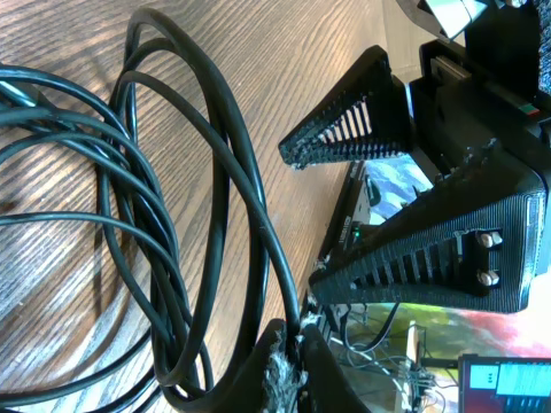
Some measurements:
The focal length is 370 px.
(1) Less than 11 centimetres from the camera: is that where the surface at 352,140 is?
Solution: no
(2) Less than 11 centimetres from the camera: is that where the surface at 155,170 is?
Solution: no
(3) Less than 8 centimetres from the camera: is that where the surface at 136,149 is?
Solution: no
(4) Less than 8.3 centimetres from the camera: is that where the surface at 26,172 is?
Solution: no
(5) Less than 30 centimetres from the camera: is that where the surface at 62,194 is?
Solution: yes
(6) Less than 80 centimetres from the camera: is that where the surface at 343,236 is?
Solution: yes
